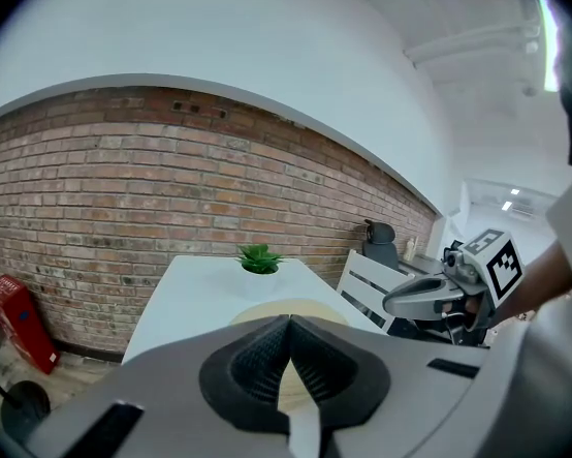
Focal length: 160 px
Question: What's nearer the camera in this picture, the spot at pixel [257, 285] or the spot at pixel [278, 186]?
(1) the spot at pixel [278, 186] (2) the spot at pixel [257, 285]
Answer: 2

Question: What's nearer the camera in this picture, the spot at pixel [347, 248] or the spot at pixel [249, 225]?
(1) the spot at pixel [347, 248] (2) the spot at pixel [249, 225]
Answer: 2

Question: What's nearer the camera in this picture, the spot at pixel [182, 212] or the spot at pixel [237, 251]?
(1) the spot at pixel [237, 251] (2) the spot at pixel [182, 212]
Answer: 2

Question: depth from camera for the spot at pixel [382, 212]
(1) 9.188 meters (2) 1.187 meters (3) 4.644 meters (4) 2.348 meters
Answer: 2

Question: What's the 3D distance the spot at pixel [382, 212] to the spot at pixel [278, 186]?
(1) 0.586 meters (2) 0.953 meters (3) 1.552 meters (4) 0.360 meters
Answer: 2

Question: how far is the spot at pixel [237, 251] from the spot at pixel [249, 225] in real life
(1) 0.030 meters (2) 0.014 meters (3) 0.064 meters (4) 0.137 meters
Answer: 4

